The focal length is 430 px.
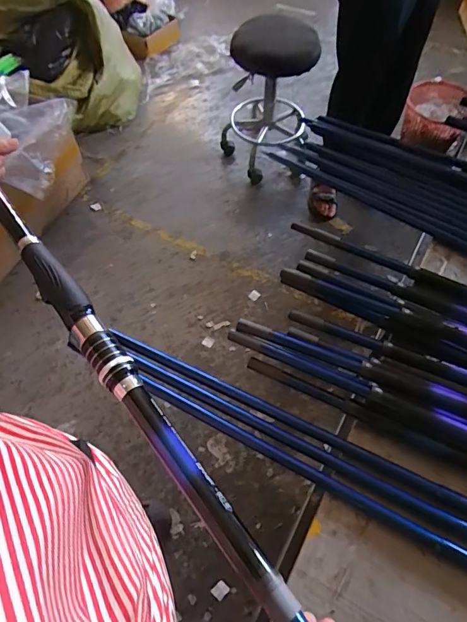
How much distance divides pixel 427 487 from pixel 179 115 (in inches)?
78.85

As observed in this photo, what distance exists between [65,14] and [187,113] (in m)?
0.622

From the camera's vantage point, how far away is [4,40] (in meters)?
1.556

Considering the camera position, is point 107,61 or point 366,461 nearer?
point 366,461

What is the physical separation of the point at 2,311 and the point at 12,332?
0.355 ft

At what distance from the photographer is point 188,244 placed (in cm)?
165.2

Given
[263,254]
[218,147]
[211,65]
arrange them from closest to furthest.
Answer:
[263,254] < [218,147] < [211,65]

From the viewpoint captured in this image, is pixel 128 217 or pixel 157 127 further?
pixel 157 127

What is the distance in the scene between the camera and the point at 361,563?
431mm

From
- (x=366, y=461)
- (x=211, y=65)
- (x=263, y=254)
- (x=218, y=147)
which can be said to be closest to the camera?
(x=366, y=461)

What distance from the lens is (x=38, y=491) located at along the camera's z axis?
0.227 m

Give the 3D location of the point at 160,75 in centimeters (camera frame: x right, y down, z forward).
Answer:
(-36.4, -117.6, 214.1)

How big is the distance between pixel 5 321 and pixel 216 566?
1069mm

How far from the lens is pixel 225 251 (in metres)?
1.589

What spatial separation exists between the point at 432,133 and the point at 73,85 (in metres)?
1.435

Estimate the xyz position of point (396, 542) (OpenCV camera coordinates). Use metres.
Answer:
(0.169, 0.239, 0.443)

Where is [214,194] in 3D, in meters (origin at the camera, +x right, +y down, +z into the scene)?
(-0.077, -0.481, 1.774)

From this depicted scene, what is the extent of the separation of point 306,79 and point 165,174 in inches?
36.70

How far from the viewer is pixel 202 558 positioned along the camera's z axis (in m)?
1.115

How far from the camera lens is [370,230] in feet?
5.584

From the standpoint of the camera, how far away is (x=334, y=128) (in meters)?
0.766

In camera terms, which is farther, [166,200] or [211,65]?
[211,65]

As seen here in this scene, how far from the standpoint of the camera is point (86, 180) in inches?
69.84
